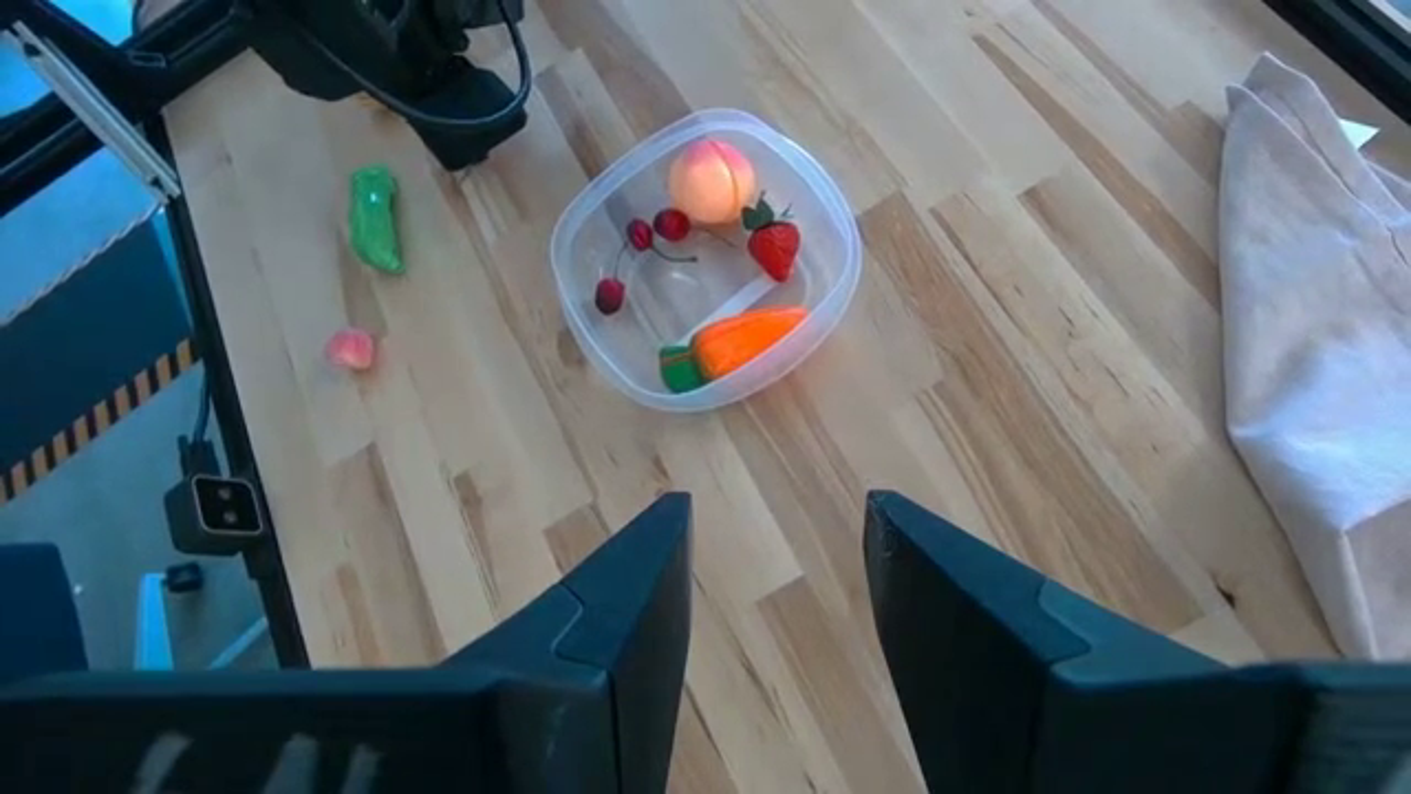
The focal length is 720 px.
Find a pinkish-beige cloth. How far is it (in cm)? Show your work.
Pixel: (1315, 219)
Edges: (1315, 84), (1315, 592)
Size in pixels = 592 - 84 = 508 px
Actual size ~ 27.2 cm
Depth = focal length * actual size / size in pixels = 720 * 27.2 / 508 = 38.6 cm
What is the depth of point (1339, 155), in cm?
38.1
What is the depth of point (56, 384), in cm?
70.0
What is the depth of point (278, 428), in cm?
52.6
